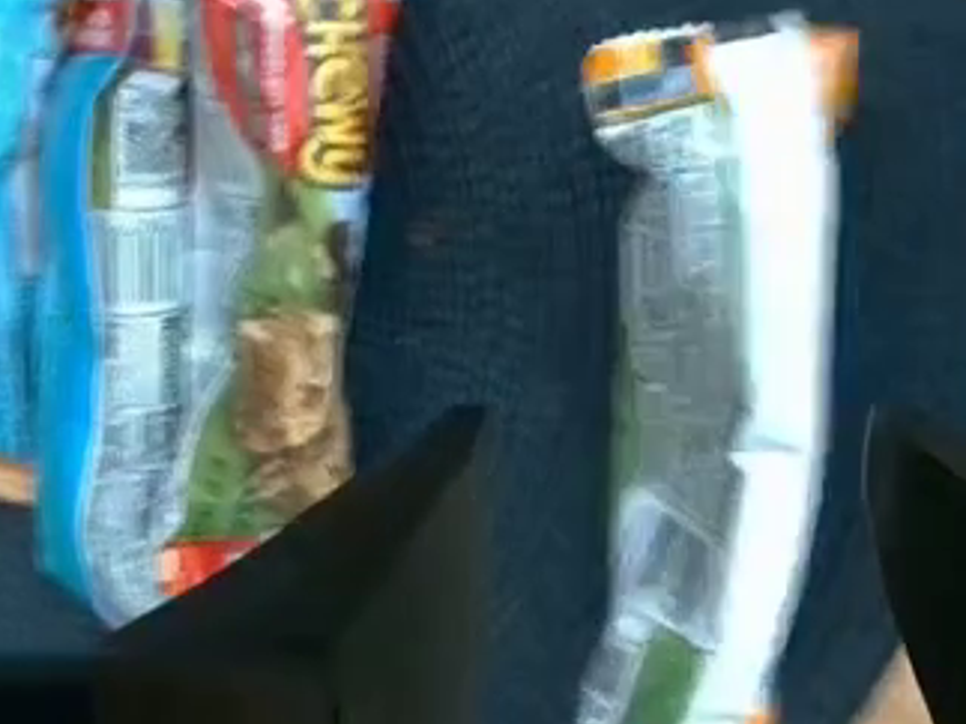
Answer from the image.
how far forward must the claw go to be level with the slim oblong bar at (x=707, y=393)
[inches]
1.7
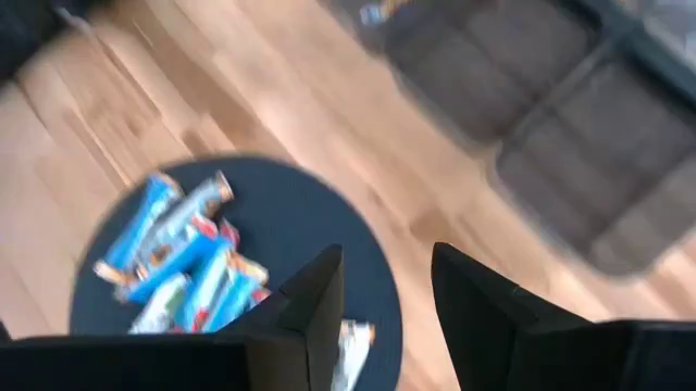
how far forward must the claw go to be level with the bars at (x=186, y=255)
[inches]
9.1
